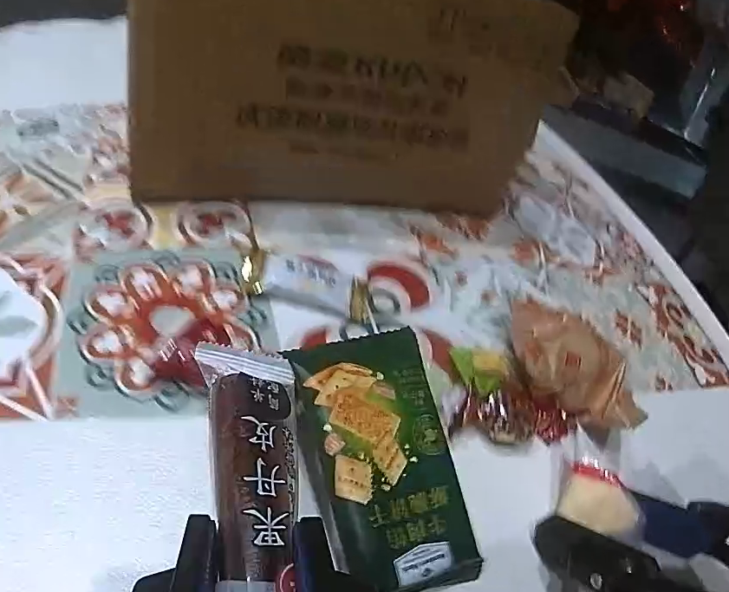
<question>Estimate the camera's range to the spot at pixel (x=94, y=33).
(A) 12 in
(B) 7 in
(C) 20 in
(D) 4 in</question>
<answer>C</answer>
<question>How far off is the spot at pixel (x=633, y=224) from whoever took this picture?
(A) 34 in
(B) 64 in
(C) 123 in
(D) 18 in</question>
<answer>D</answer>
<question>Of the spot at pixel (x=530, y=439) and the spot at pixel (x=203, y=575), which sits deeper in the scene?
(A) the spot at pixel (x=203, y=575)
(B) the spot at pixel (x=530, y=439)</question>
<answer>B</answer>
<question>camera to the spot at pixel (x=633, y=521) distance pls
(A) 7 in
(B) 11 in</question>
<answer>A</answer>
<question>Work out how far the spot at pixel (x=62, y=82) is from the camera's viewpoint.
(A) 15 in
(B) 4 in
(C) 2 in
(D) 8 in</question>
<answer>A</answer>
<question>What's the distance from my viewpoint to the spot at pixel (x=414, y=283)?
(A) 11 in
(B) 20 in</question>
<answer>A</answer>
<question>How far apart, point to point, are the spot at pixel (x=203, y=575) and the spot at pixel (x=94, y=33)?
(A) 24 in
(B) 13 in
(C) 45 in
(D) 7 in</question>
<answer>A</answer>
